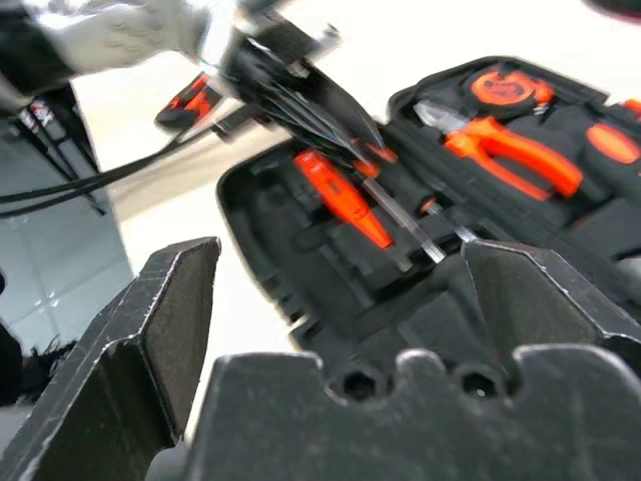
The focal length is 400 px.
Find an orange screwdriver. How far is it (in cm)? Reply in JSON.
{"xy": [342, 197], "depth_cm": 26.4}
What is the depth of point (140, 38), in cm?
26.1
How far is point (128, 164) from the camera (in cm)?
34.1
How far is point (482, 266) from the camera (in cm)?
9.2
